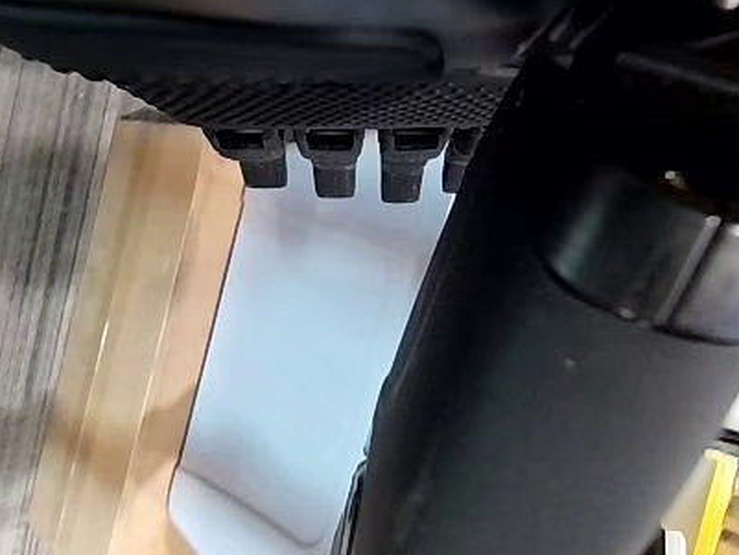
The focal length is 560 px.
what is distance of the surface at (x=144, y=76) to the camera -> 6.9 centimetres.
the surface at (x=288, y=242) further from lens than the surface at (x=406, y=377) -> Yep.
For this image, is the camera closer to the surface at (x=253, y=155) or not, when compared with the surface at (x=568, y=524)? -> Nope.
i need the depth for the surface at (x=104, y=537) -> 60.1 centimetres.
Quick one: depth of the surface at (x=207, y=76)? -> 6.8 centimetres.
